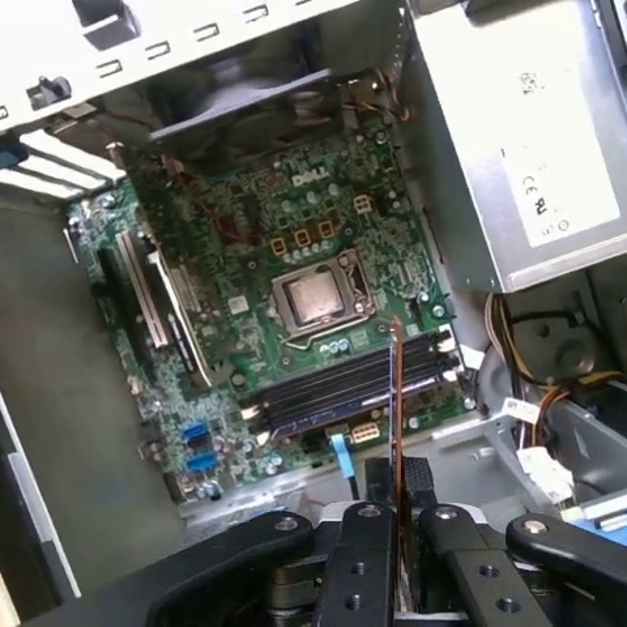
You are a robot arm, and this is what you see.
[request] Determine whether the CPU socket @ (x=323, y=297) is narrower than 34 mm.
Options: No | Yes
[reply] No
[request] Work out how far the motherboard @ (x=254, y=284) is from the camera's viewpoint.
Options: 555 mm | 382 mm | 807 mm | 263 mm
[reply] 382 mm
